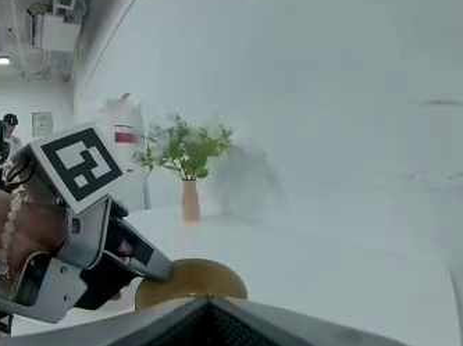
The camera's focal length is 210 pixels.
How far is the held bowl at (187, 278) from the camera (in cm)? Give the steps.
Real size ≈ 11.6 cm
Edges: (138, 287), (239, 276)
Apparent size = sqrt((239 - 138)^2 + (287 - 276)^2) = 102 px
Distance from the camera = focal length * real size / apparent size = 210 * 11.6 / 102 = 23.9 cm
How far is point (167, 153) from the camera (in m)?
0.577
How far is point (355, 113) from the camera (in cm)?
37.5
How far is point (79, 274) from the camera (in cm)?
16.7
